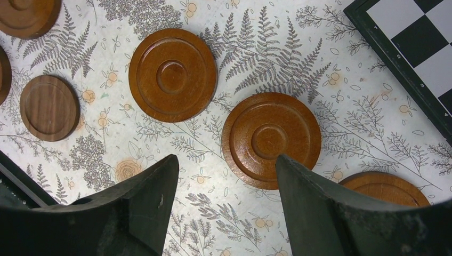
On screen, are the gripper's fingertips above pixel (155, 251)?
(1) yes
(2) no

(1) yes

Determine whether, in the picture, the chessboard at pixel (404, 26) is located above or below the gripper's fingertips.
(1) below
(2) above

(2) above

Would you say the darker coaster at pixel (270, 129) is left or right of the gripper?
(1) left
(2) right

(2) right

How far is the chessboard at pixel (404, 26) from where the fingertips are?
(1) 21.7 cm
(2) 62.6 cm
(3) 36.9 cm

(1) 21.7 cm

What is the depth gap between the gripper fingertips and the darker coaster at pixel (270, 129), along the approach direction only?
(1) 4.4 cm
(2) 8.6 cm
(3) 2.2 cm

(2) 8.6 cm

